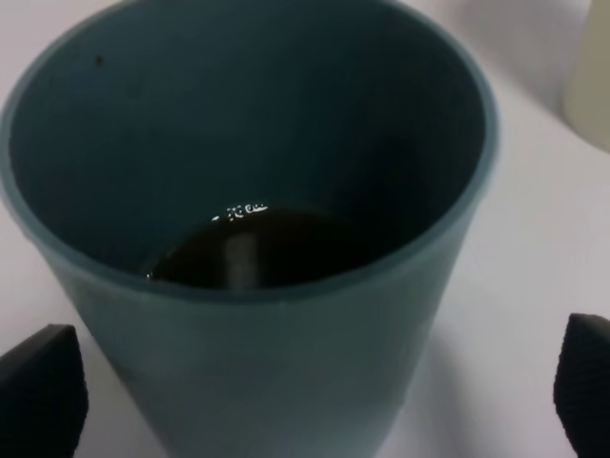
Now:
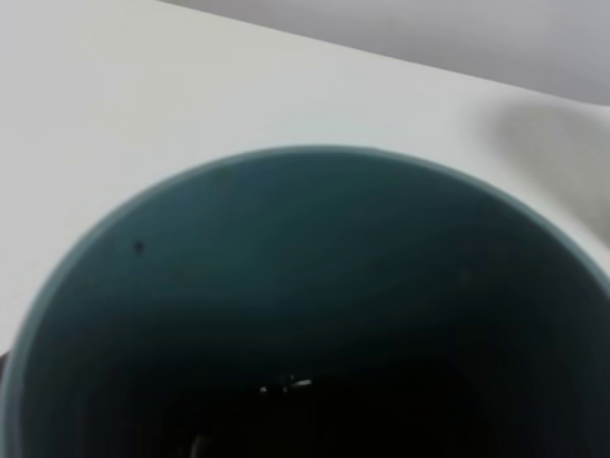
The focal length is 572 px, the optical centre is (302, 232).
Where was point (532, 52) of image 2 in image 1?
out of view
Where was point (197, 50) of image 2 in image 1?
out of view
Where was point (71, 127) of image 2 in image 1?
[49, 24]
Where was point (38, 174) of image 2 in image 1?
[22, 68]
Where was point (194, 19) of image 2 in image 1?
out of view
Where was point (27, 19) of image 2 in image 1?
out of view
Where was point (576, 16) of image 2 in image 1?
out of view
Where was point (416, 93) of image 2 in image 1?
out of view
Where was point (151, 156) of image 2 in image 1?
hidden
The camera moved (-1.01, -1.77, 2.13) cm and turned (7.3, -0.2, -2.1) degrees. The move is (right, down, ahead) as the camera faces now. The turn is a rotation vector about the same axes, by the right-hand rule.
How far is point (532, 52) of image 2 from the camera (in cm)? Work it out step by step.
Match in image 1: out of view, so can't triangulate
Depth by eye ≈ 30.5 cm
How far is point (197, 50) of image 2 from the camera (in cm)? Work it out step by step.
Match in image 1: out of view, so can't triangulate
Depth by eye ≈ 29.9 cm
